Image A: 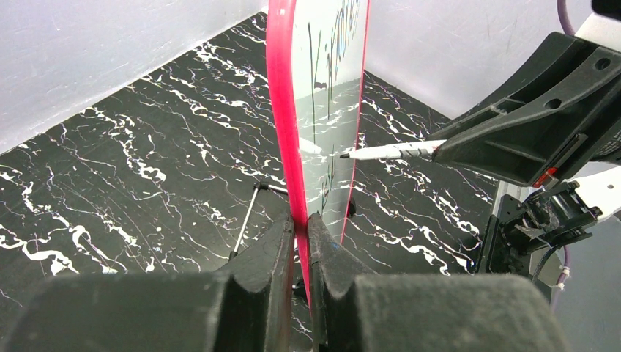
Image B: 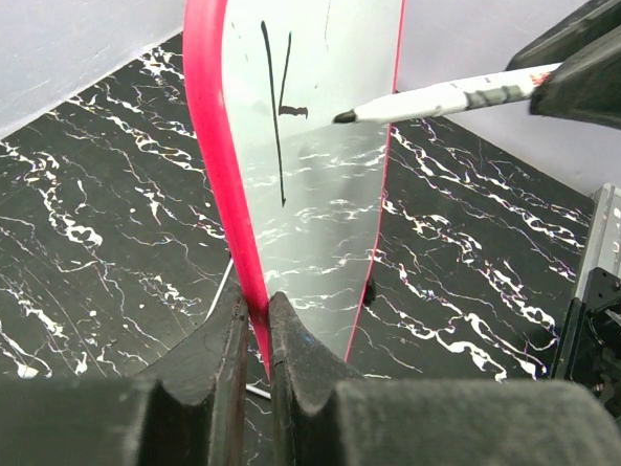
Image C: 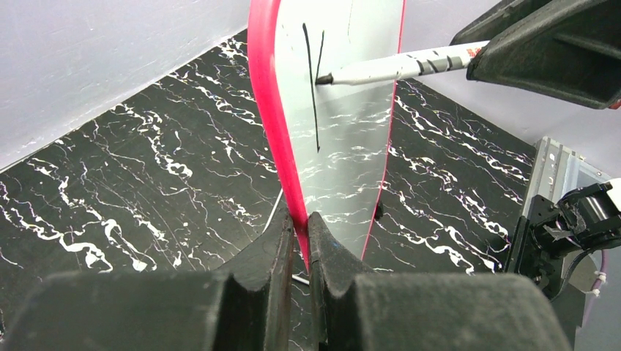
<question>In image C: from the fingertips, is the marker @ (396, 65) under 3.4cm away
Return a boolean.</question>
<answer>False</answer>
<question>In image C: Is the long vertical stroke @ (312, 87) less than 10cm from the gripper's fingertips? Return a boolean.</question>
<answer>True</answer>
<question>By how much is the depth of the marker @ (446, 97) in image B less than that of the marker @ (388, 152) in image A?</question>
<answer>8.9cm.</answer>
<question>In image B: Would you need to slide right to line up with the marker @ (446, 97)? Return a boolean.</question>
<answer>True</answer>
